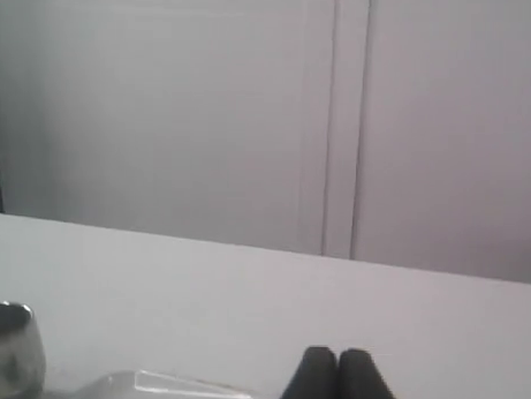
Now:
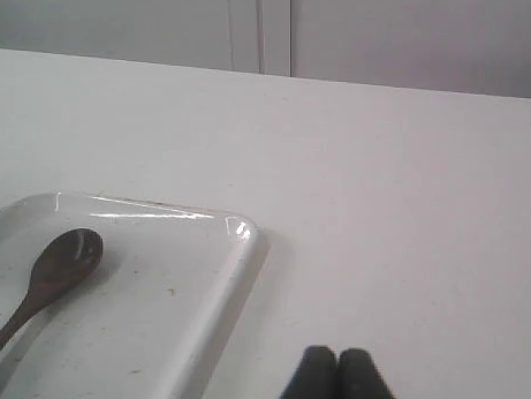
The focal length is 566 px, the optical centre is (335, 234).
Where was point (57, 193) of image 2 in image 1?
[136, 371]
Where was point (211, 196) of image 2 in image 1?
[275, 380]
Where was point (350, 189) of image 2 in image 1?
[407, 379]
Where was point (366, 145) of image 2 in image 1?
[423, 334]
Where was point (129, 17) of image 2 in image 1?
[213, 206]
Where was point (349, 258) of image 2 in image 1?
out of view
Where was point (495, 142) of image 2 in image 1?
out of view
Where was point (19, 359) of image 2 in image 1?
out of view
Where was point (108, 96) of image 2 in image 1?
[189, 277]
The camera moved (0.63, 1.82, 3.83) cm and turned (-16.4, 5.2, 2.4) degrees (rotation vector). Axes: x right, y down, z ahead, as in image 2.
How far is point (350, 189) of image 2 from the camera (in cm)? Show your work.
Same point in image 1: (407, 379)
Lens distortion: small
Without the rotation = (407, 379) rotated by (16.4, -5.2, -2.4) degrees = (356, 211)
Parallax in y = 211 - 189 = 22 px
Pixels from centre = 211 - 234 = -23 px
Depth = (focal length * move down - pixels from centre * move ahead) / parallax = (566 * 1.82 - (-23) * 3.83) / 22 = (1030.12 - (-88.09)) / 22 = 1118.21 / 22 = 50.8 cm
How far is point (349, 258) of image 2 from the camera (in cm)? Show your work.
Same point in image 1: out of view, so can't triangulate
Estimated depth: about 42.6 cm
